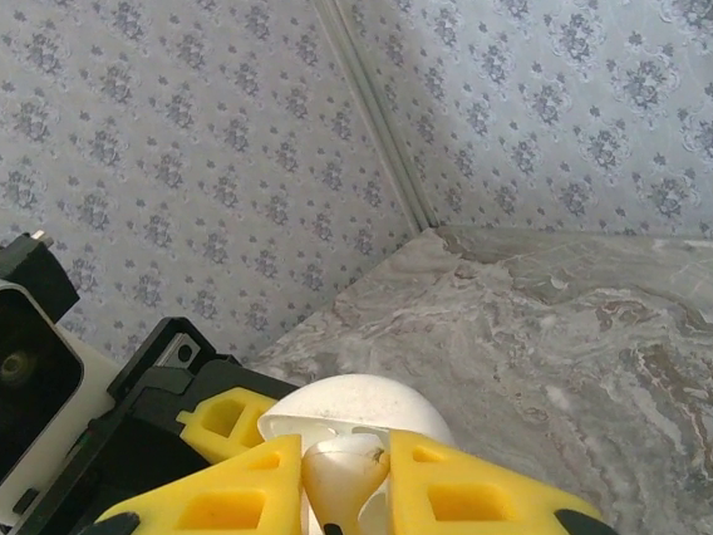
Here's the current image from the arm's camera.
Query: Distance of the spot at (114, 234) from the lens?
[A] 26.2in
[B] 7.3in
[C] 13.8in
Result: A
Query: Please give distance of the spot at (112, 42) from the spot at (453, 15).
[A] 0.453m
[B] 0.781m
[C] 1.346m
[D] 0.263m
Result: A
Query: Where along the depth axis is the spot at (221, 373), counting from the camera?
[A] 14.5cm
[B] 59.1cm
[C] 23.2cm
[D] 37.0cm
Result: A
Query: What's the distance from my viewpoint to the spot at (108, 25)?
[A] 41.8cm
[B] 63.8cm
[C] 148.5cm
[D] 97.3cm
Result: B
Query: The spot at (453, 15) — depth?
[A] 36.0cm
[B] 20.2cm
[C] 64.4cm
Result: C
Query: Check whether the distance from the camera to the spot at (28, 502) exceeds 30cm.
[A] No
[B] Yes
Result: A
